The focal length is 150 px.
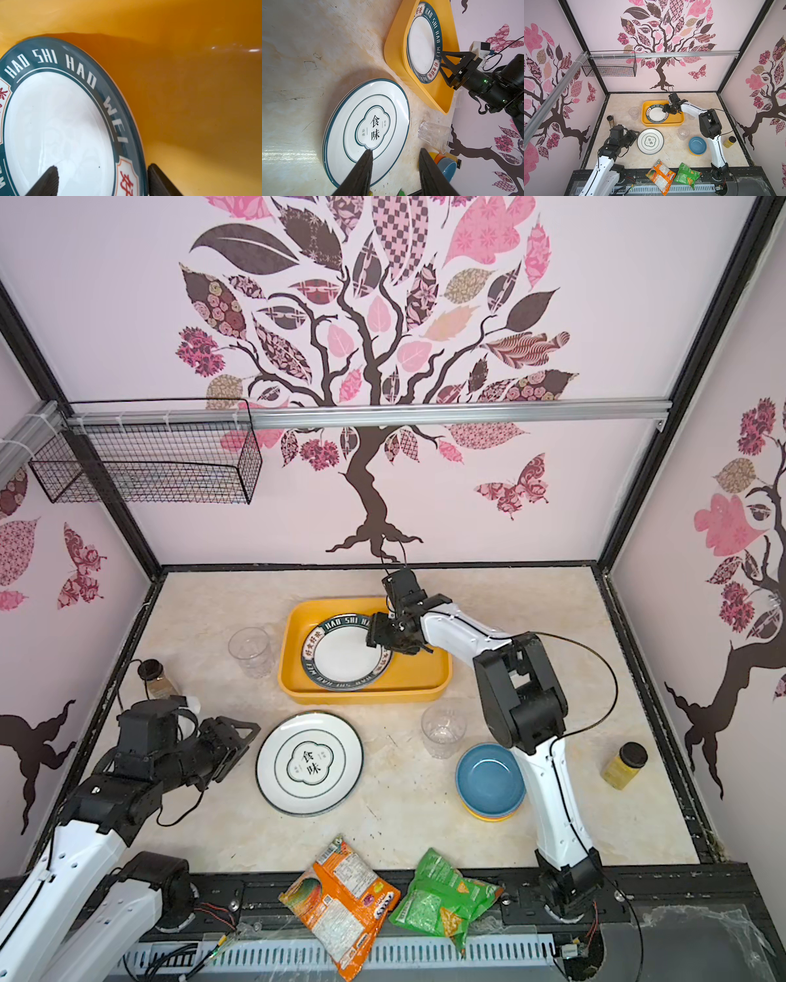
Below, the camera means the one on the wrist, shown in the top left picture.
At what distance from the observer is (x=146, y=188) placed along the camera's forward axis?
0.294 feet

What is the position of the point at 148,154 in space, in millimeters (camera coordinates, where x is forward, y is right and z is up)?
(126, 12, -43)

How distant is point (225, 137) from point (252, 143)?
0.043 feet

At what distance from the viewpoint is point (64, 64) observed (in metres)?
0.108

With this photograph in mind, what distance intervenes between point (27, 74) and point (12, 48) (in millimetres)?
26

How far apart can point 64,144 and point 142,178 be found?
0.265 feet

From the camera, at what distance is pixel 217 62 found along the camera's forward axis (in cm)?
10.8

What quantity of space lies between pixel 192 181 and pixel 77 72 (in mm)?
114

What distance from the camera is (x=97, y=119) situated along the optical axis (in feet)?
0.378

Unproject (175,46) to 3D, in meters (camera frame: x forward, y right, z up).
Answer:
(0.110, 0.030, 0.035)

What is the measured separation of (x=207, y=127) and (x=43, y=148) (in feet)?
0.484

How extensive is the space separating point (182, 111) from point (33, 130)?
14.4 cm

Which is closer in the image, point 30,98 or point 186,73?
point 186,73

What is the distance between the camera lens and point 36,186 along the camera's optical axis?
0.068 m

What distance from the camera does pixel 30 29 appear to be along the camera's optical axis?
3.93 inches

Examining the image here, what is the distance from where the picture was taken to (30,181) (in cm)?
14.7

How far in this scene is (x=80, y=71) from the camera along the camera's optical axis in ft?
0.337

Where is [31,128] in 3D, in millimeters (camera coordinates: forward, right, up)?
(140, -107, -31)

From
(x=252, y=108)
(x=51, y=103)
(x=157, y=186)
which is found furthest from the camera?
(x=51, y=103)

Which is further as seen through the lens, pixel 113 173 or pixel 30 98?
pixel 30 98

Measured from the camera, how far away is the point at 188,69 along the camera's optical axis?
112 millimetres

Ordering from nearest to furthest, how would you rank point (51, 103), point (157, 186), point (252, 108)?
point (157, 186) < point (252, 108) < point (51, 103)

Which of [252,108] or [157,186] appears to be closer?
[157,186]
